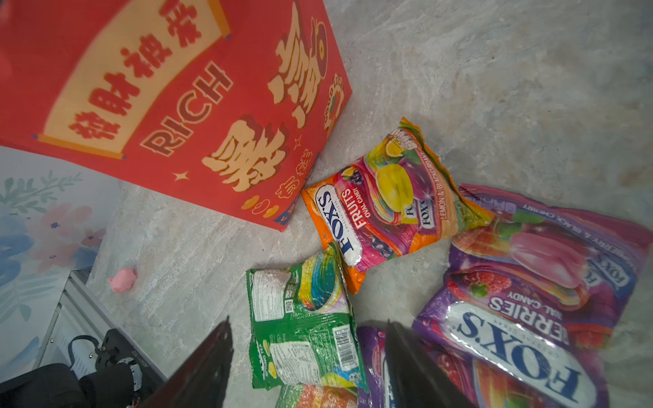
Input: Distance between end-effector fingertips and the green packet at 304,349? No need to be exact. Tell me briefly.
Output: 167 mm.
